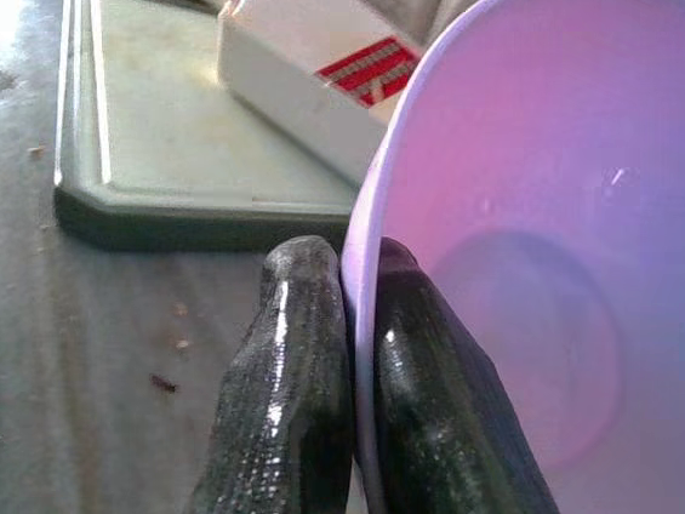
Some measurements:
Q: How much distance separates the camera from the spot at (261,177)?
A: 0.266 m
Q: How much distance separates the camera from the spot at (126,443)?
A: 0.153 m
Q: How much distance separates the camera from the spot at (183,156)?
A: 0.255 m
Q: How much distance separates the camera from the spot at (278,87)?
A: 0.314 m
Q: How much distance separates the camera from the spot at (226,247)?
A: 0.229 m
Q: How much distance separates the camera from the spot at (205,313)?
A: 0.204 m
